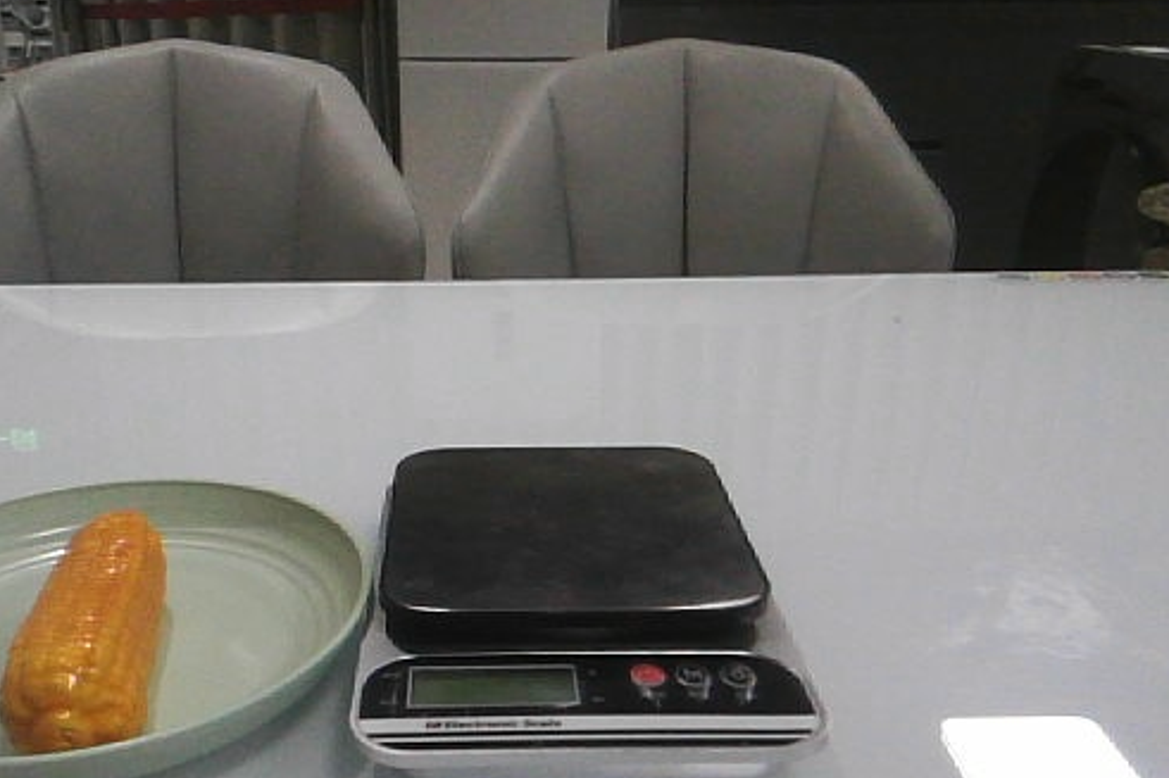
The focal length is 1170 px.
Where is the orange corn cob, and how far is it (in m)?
(84, 657), 0.351 m
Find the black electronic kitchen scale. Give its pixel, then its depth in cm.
(567, 612), 39.4 cm
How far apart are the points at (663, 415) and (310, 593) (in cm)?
28.7
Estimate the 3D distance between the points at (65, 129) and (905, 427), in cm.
90.5
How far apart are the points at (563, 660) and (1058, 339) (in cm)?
58.0
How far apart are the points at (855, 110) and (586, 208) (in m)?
0.286
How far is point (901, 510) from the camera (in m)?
0.560
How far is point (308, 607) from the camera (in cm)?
45.6
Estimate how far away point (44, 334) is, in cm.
84.0
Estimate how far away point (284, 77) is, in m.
1.208
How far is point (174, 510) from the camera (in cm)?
50.7
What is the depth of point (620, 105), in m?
1.218
